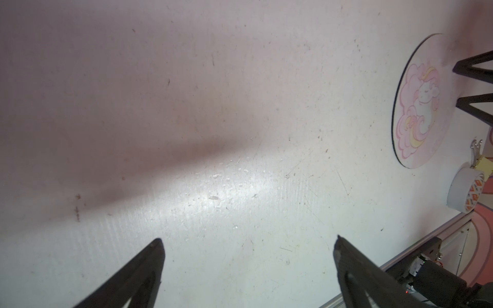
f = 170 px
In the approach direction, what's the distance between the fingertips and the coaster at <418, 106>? 18.7 centimeters
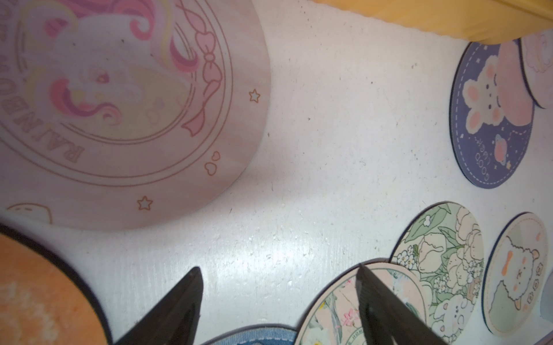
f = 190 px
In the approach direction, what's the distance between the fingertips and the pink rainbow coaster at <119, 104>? 5.2 centimeters
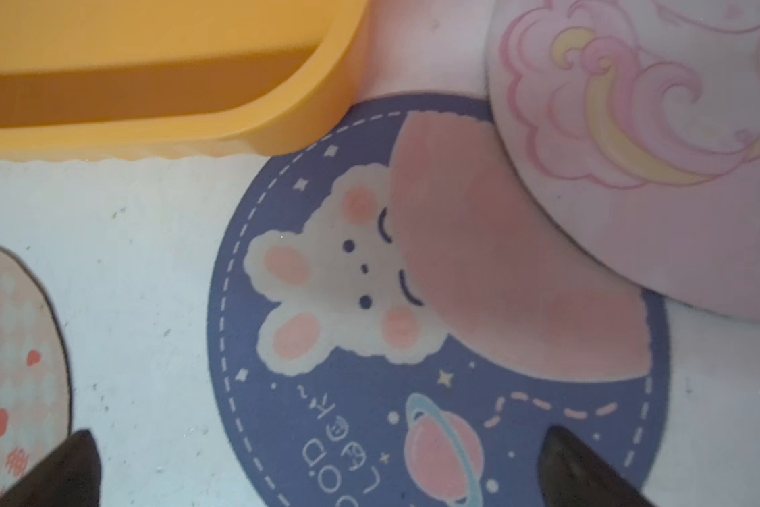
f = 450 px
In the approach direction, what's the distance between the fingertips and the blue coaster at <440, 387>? 6.4 centimeters
